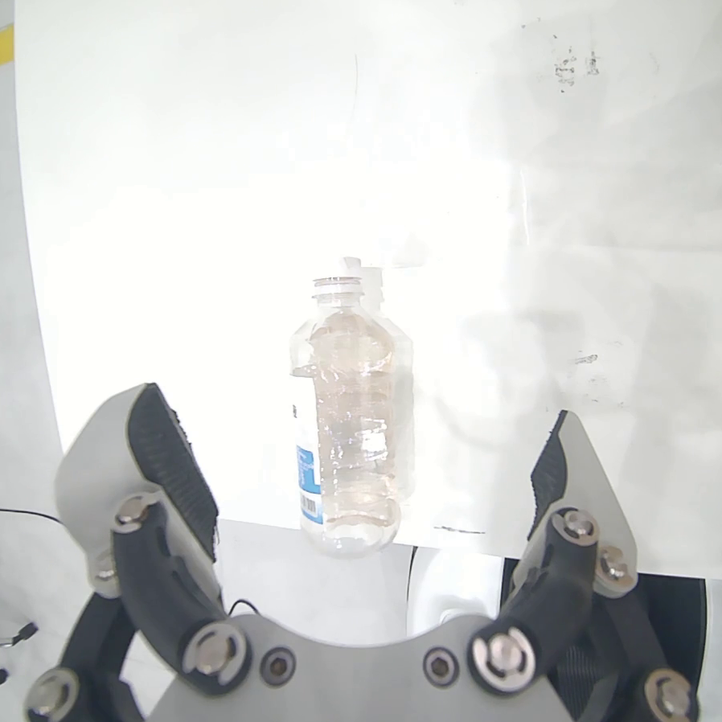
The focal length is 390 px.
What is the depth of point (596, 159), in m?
0.21
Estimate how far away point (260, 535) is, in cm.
110.3
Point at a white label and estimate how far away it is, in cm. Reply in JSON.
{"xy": [305, 405], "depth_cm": 22.1}
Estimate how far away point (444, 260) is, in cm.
24.3
